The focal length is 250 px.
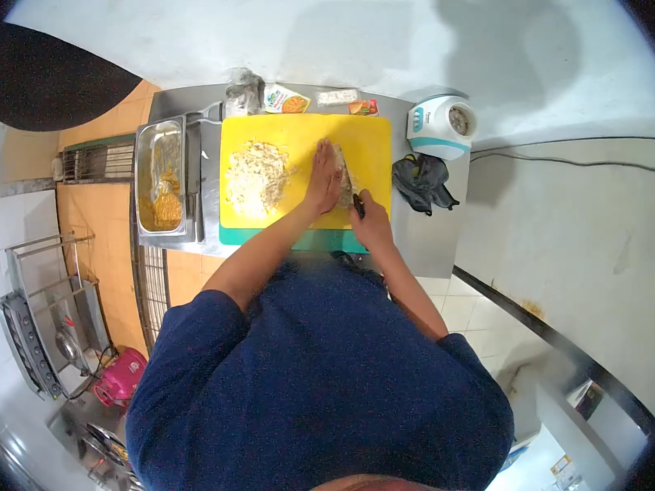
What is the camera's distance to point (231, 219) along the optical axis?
0.625 meters

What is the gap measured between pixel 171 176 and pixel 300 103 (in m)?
0.415

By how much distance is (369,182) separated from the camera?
1.936 feet

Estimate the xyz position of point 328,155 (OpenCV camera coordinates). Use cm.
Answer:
(0.3, -20.5, 55.1)

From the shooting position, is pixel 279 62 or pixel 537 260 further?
pixel 537 260

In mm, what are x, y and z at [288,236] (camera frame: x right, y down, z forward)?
(-73, -16, 474)

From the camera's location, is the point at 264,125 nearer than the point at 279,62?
No

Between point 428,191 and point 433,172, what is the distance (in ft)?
0.187

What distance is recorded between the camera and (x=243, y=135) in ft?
1.887

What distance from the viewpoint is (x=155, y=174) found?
23.44 inches

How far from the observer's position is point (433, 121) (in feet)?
1.633

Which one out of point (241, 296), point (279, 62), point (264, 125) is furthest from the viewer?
point (264, 125)

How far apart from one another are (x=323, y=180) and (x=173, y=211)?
43.7 centimetres

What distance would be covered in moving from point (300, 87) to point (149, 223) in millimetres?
571

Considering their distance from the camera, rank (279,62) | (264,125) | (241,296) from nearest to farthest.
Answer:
(241,296)
(279,62)
(264,125)

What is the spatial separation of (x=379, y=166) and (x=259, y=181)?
0.297 metres

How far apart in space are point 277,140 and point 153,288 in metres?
1.575

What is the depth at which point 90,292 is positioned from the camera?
1.344 metres

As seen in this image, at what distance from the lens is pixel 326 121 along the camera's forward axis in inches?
22.64

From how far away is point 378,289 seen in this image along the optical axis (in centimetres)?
44.7

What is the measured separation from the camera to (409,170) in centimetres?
60.7

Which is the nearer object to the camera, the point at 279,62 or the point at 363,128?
the point at 279,62

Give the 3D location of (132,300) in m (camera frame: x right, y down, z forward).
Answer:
(-1.513, 0.436, 1.495)
